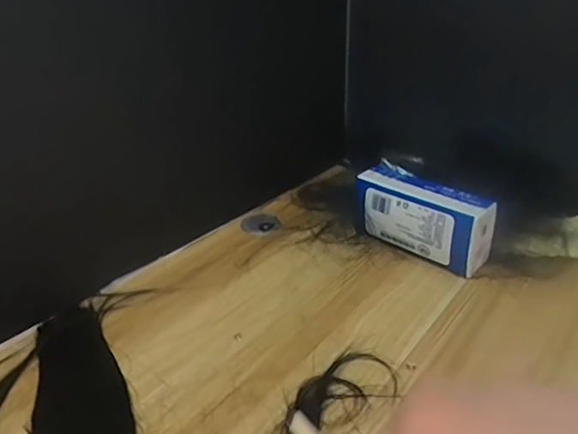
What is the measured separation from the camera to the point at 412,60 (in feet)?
2.044

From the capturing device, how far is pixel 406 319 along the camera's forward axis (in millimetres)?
553

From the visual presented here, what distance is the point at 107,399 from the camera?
46.7 centimetres

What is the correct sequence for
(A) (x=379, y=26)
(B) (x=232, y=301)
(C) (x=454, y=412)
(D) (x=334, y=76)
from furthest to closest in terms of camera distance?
1. (D) (x=334, y=76)
2. (A) (x=379, y=26)
3. (B) (x=232, y=301)
4. (C) (x=454, y=412)

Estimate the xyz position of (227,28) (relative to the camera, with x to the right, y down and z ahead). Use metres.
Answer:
(-0.093, -0.284, 0.750)

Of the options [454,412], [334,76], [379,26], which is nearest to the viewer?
[454,412]

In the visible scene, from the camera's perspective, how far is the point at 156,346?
20.86 inches

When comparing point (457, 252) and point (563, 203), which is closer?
point (457, 252)

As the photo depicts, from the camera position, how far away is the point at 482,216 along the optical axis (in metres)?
0.600

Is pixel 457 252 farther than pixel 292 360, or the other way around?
pixel 457 252

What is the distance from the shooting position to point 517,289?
2.041 feet

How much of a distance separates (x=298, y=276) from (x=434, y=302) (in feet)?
0.560

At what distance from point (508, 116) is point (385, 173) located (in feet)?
0.677

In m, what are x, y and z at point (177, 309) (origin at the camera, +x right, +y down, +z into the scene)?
(-0.131, 0.108, 0.583)

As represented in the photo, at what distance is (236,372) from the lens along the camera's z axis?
1.623ft

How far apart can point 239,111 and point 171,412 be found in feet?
1.606

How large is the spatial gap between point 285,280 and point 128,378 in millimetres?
227

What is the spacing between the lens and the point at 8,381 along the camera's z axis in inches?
19.27

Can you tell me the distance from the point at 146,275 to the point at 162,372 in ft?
0.571

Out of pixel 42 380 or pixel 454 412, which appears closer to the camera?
pixel 454 412

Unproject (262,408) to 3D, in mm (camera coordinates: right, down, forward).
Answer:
(-24, 175, 455)

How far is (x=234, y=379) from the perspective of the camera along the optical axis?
488 millimetres

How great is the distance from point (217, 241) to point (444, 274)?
311 mm
